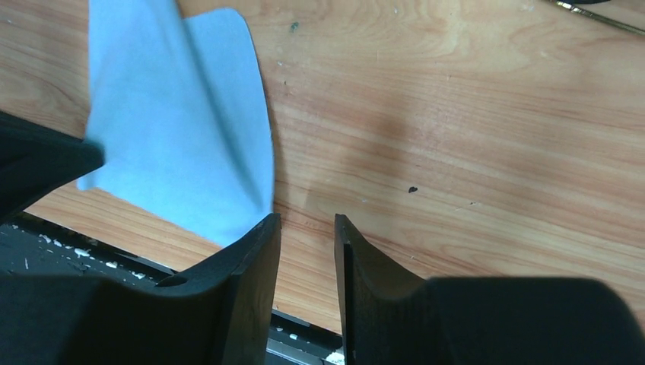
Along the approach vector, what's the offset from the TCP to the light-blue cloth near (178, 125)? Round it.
5 cm.
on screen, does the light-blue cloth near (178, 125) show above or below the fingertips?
Above.
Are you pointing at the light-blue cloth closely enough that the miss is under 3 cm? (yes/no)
No.
